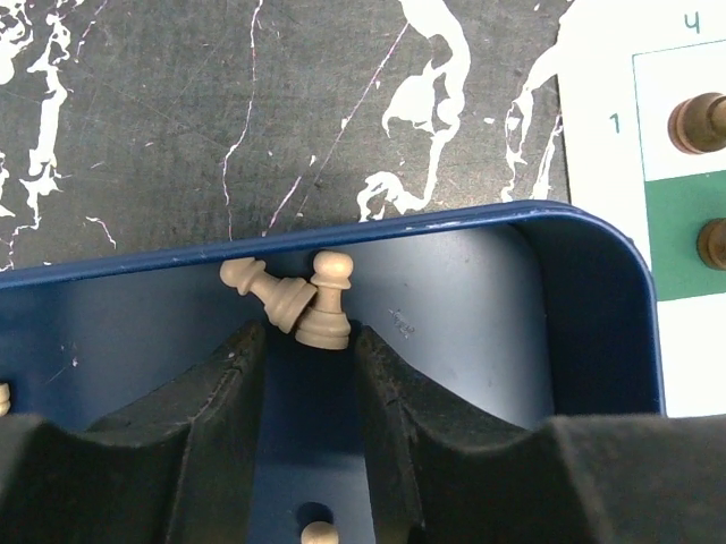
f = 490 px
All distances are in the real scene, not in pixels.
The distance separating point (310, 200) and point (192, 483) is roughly 105 millimeters.
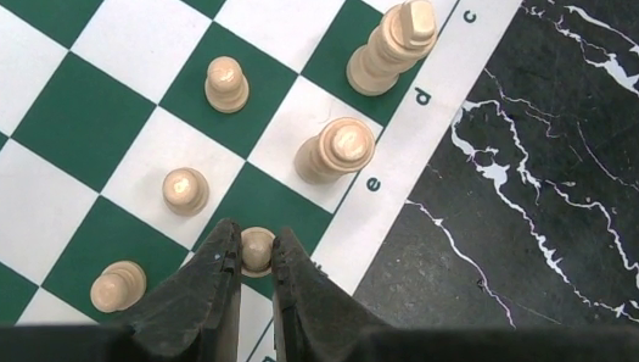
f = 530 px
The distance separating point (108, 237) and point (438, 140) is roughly 123 millimeters.
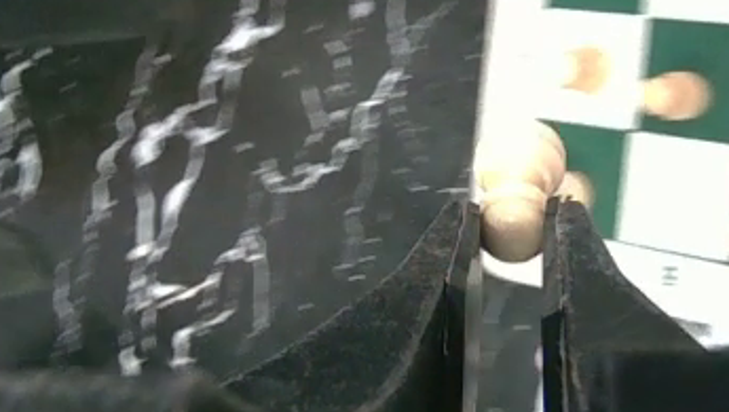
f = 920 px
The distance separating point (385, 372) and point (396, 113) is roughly 268 millimeters.
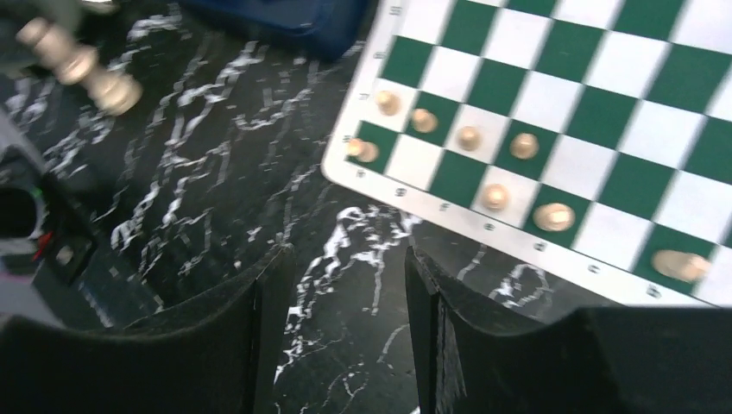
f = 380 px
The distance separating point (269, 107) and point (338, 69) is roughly 74 millimeters.
